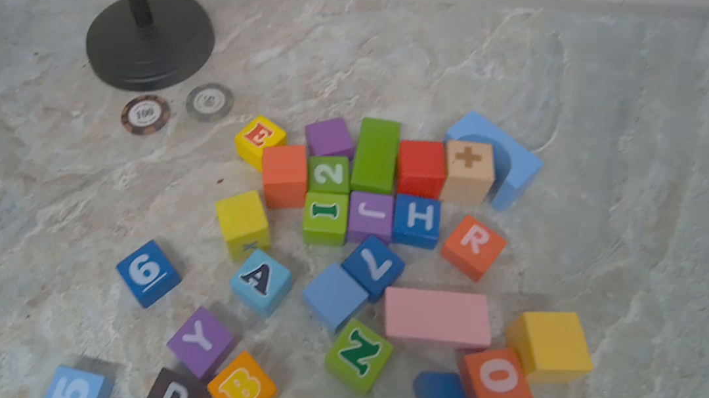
Check whether the width of the plain pink block at pixel (429, 317) is under 6 centimetres.
Answer:
Yes
Please give distance of the cube at pixel (149, 273) from the plain pink block at pixel (429, 317). In cm, please. No need to be exact.
Answer:
~18 centimetres
Give me a length estimate for the plain pink block at pixel (429, 317). In cm, please. No need to be exact.
Answer:
~6 centimetres
